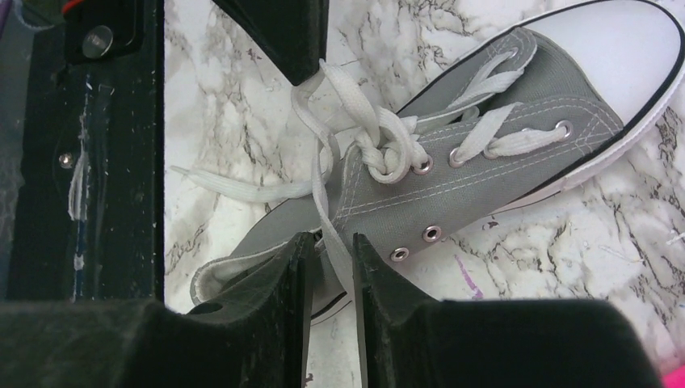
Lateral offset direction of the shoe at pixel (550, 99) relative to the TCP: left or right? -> right
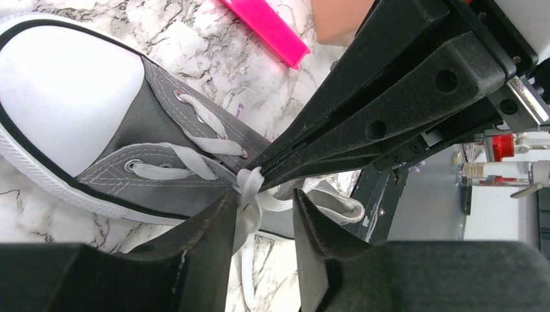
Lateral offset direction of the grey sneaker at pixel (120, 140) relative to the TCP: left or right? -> left
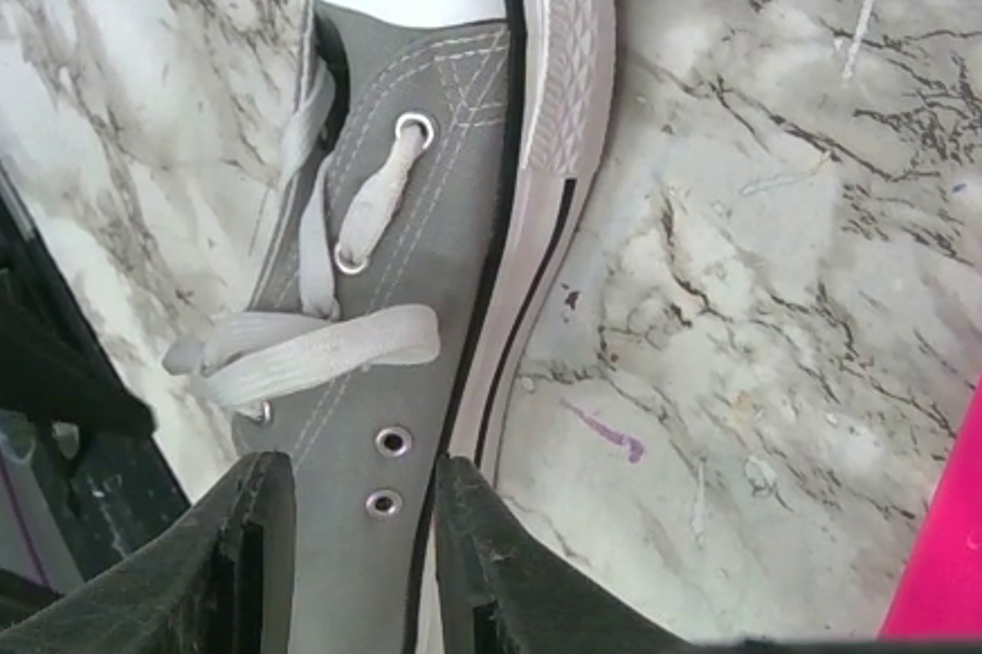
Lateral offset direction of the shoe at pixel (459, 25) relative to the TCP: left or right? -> right
